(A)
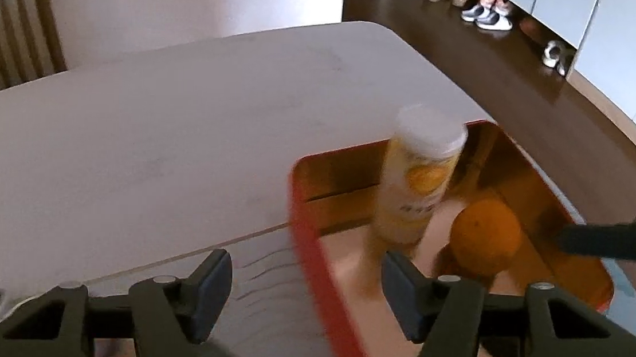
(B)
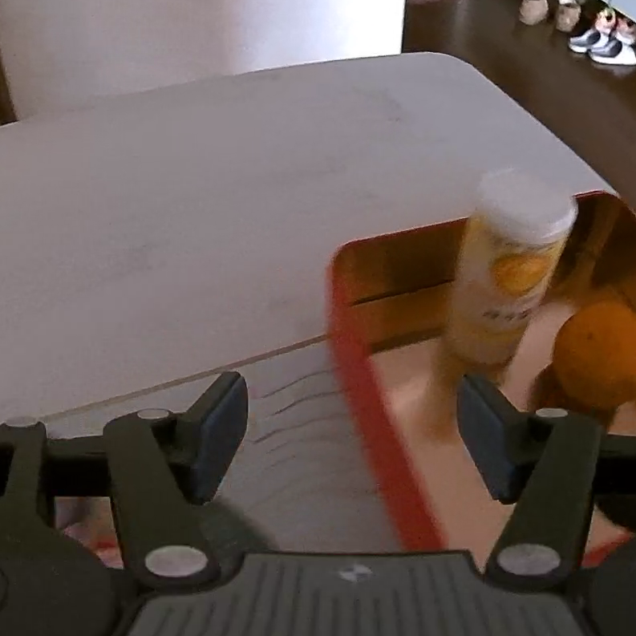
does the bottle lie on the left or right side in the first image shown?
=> right
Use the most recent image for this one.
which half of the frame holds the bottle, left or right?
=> right
